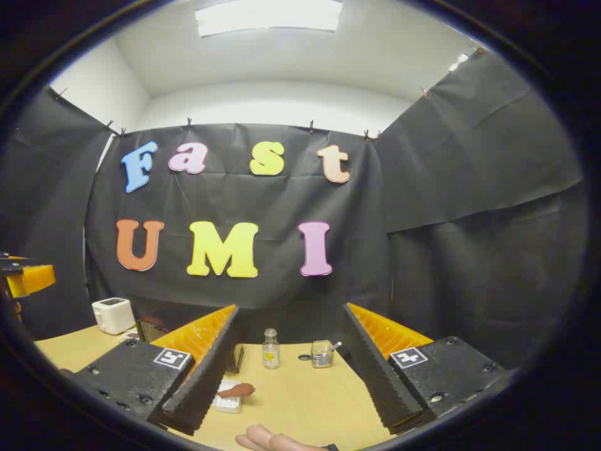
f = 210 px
Query: What's the z-distance of the spot at (162, 117) from the camera?
Result: 127.5 centimetres.
Query: How far does the camera sit from the spot at (253, 189)?
Result: 99.1 centimetres.
Query: Is the spot at (247, 124) at less than 50 centimetres from the camera?
Result: No.
Query: What is the Euclidean distance between the spot at (153, 193) and the spot at (247, 124)?
Result: 72.6 centimetres.
Query: Depth of the spot at (447, 279) from the viewer?
Result: 61.0 centimetres.
Query: Q: distance between the spot at (253, 189) and the spot at (447, 279)?
Result: 100.9 centimetres.
Query: Quick one: depth of the spot at (153, 193)?
Result: 85.8 centimetres.
Query: If you measured from the camera, would the spot at (443, 236) or the spot at (138, 257) be closer?
Result: The spot at (443, 236).
